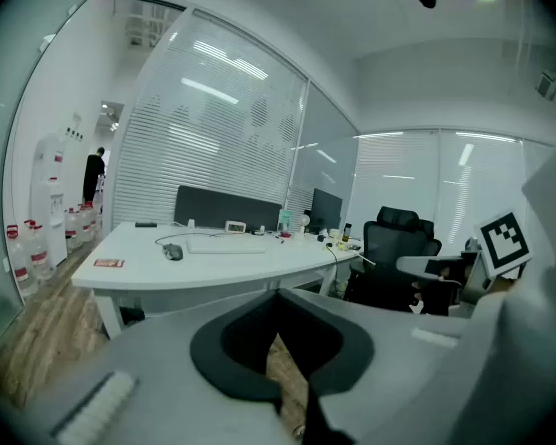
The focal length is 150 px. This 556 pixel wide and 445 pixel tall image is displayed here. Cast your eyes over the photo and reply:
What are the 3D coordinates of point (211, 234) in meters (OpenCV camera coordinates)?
(-0.387, 0.071, 0.835)

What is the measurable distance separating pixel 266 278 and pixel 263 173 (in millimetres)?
870

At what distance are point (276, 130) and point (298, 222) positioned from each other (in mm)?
878

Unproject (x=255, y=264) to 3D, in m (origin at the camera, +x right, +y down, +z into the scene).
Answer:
(-0.089, 0.167, 0.583)

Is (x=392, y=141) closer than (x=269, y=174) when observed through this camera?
No

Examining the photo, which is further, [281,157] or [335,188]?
[335,188]

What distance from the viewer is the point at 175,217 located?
781 mm

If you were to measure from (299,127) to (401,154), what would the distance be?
162.7cm

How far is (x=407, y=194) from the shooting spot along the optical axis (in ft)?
5.423

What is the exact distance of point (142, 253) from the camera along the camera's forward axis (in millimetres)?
410

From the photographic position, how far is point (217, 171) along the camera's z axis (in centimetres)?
93.6

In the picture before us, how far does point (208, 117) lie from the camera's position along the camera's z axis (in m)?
0.810

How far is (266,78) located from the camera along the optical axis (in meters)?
0.975

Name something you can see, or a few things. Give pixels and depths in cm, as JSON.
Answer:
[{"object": "mouse", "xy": [172, 252], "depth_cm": 44.2}]

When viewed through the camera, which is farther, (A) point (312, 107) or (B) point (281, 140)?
(A) point (312, 107)

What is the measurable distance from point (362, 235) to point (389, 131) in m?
1.659

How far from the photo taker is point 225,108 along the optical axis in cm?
86.0

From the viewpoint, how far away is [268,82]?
39.21 inches
